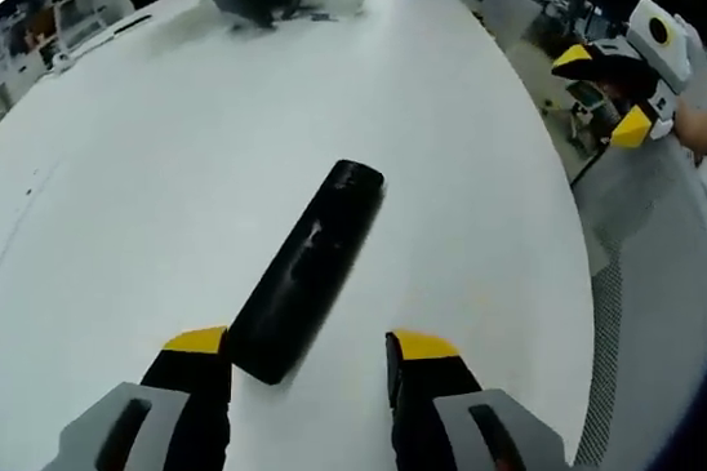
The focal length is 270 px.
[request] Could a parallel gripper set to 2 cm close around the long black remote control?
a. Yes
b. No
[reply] b.
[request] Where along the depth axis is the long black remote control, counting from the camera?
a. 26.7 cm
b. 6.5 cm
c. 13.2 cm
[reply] c.
